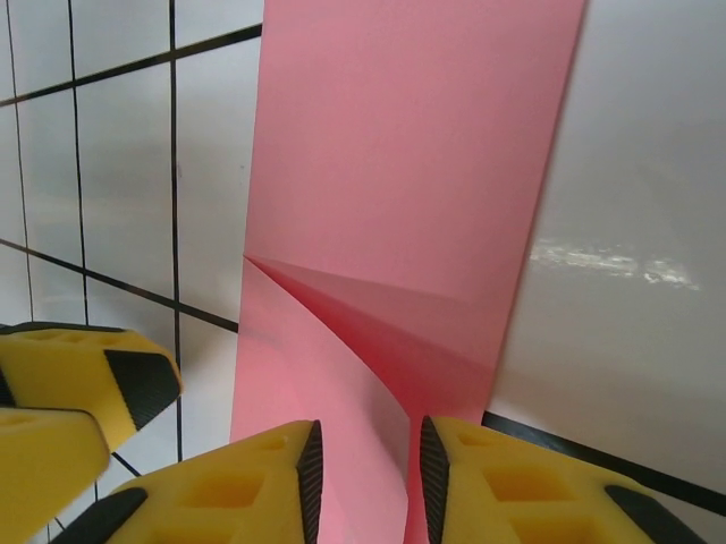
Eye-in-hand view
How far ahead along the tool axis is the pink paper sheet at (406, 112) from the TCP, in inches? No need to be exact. approx. 2in
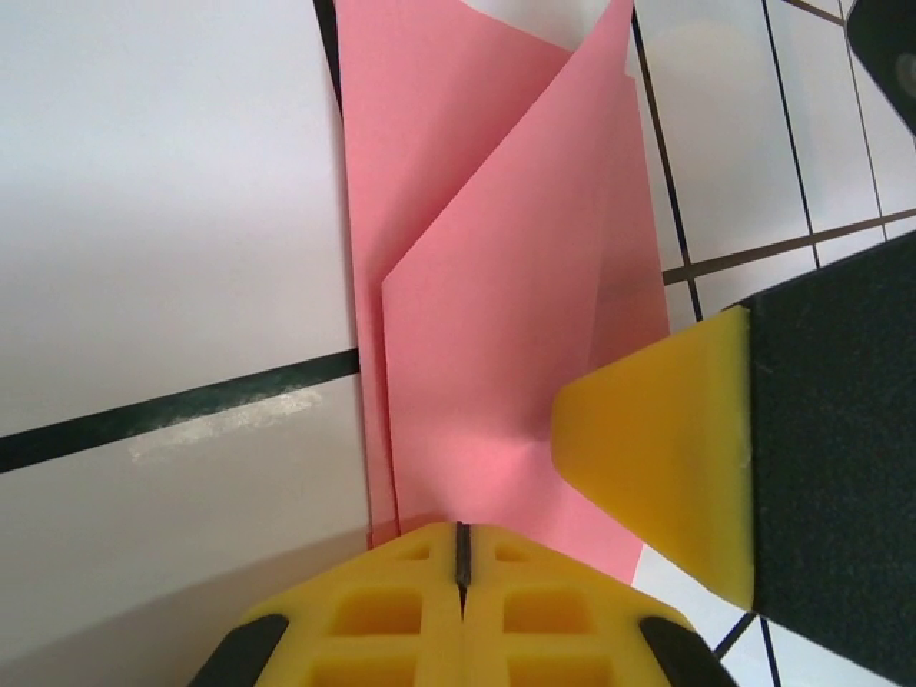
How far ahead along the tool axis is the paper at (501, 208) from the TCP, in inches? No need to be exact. approx. 2in
